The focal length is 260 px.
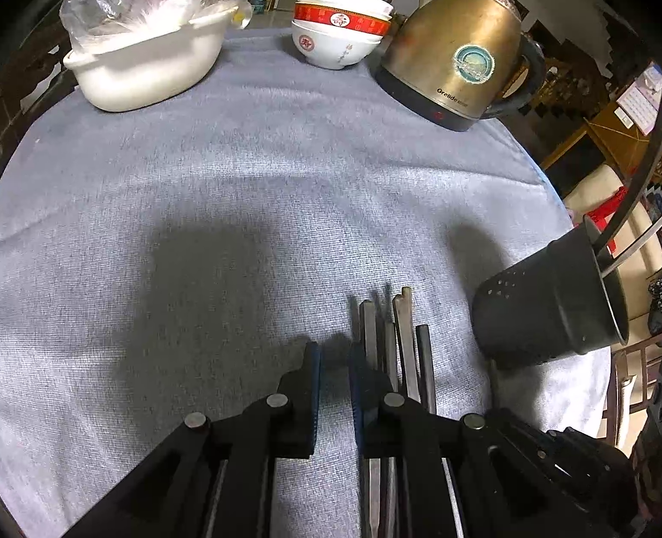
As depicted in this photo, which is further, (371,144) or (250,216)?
(371,144)

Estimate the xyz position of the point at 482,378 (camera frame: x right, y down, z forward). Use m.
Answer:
(0.104, 0.074, 0.147)

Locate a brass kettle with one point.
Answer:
(456, 61)

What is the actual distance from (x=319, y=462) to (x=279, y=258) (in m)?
0.110

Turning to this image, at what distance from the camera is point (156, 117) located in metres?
0.163

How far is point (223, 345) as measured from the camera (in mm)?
115

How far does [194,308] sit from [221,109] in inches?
6.85

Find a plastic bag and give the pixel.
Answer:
[118, 16]

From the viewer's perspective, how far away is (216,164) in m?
0.157

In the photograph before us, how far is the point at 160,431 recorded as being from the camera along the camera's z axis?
0.088m

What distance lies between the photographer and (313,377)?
91 mm

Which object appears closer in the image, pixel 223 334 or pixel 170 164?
pixel 223 334

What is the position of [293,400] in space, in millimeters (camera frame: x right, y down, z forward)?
(-13, 43, 79)

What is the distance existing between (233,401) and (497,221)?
26.8 cm

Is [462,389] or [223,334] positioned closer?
[223,334]

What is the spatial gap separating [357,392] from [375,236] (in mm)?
107

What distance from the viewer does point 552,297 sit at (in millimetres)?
103

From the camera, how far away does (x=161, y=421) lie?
90 mm

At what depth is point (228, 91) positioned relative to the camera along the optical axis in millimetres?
197
